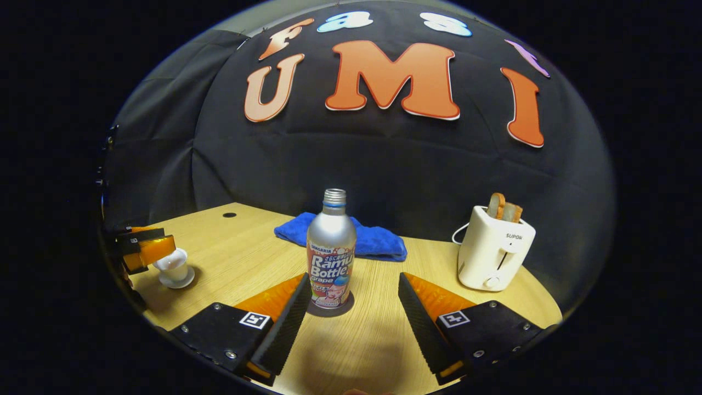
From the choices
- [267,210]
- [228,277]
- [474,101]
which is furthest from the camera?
[267,210]

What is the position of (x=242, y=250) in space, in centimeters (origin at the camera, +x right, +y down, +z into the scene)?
(-24.6, 12.4, 32.2)

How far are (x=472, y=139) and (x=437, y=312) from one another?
1.566 feet

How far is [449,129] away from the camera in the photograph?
0.37m

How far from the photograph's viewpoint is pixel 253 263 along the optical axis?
11.37 inches

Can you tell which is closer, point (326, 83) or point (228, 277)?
point (228, 277)

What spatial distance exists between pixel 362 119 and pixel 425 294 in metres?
0.47

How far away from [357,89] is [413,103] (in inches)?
6.35

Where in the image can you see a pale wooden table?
(378, 340)

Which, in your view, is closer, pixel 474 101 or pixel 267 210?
pixel 474 101

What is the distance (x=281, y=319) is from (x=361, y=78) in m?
0.57

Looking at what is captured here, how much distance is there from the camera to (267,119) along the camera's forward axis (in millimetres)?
498

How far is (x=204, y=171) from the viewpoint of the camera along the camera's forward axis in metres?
0.56

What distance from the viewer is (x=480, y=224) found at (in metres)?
0.26

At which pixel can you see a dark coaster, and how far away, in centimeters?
(346, 307), 21.6 centimeters

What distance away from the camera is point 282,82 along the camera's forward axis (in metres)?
0.44

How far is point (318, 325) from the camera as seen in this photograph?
0.579 feet

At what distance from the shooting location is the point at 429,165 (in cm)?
42.7

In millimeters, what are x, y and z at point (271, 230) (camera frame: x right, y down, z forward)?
(-228, 92, 453)

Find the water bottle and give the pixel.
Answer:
(330, 249)
